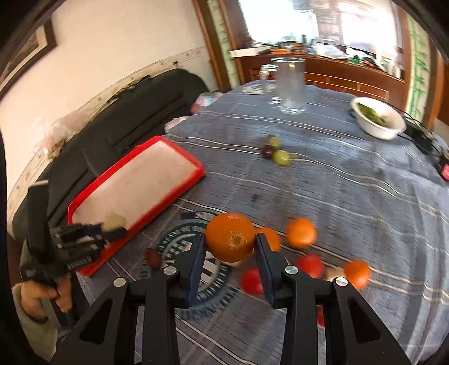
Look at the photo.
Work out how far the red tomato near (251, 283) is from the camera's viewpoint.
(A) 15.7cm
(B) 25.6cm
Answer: A
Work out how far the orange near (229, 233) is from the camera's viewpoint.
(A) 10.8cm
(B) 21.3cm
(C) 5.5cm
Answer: A
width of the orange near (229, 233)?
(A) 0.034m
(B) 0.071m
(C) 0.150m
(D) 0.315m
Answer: A
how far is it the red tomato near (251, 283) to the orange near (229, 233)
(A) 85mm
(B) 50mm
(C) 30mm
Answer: A
